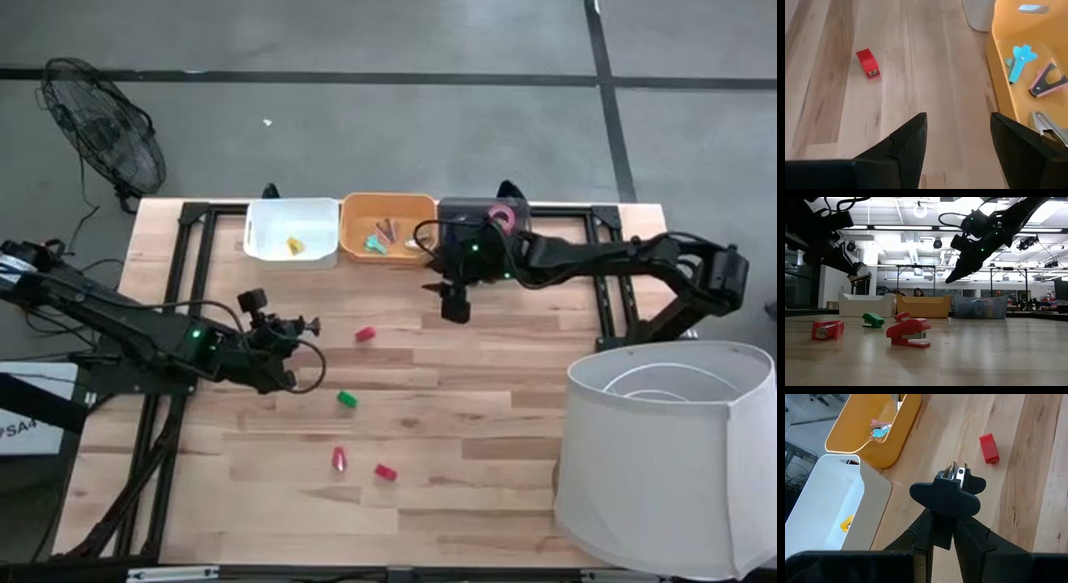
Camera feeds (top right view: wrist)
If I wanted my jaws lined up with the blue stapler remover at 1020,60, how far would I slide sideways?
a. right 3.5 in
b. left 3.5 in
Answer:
a. right 3.5 in
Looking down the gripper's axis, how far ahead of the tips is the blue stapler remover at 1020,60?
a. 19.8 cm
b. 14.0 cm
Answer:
b. 14.0 cm
